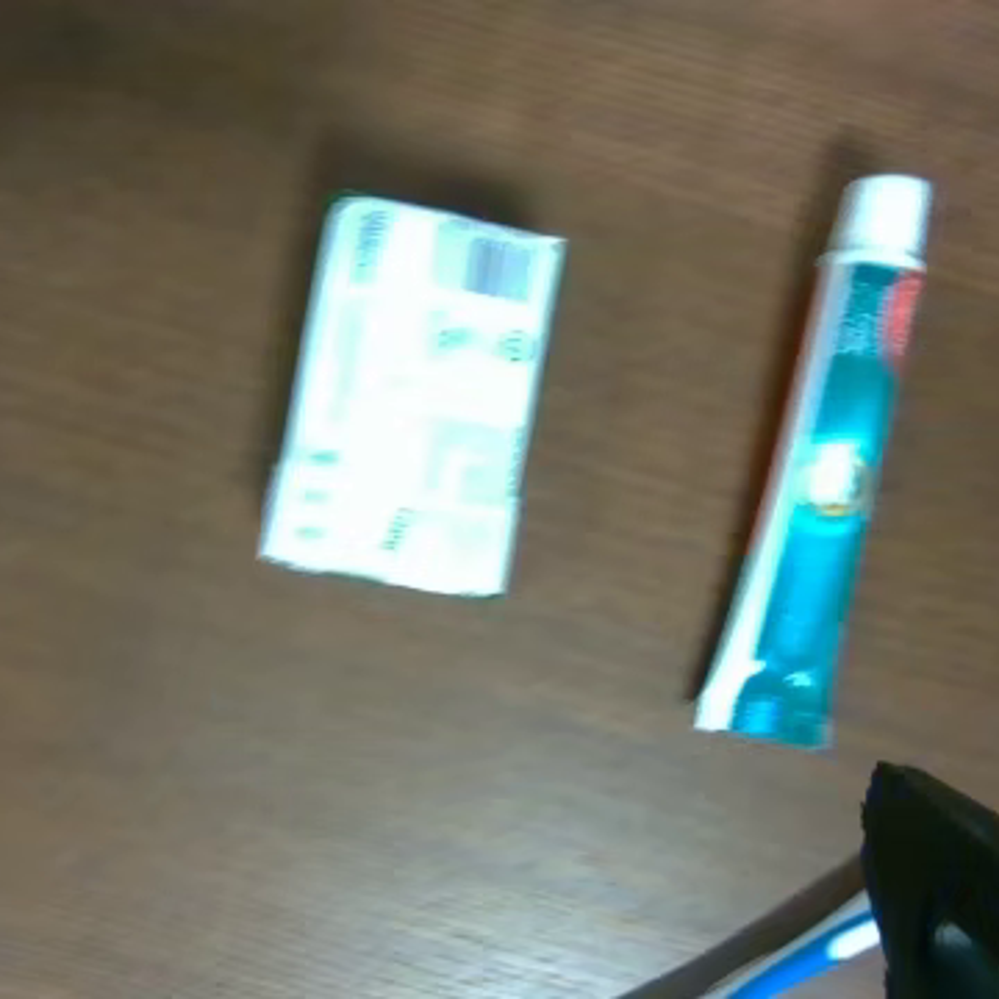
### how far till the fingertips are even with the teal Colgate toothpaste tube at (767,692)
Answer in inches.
4.8in

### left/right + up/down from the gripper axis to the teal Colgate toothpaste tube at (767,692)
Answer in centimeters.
right by 9.9cm; down by 7.3cm

